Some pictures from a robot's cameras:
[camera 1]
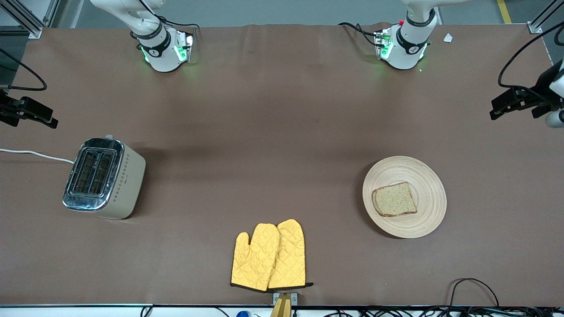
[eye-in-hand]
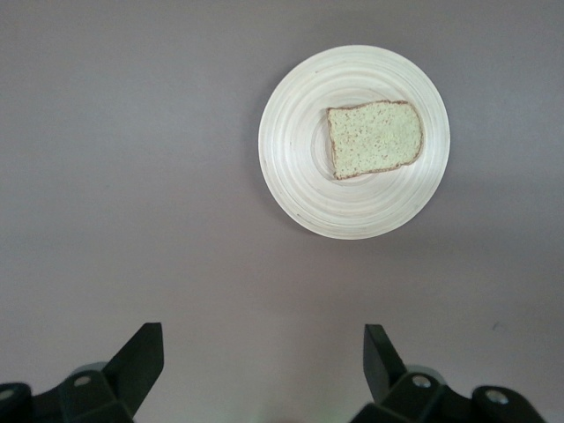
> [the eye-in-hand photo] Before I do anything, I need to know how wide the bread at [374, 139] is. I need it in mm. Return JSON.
{"value_mm": 141}
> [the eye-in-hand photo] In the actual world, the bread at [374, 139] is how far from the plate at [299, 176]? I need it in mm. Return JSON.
{"value_mm": 132}
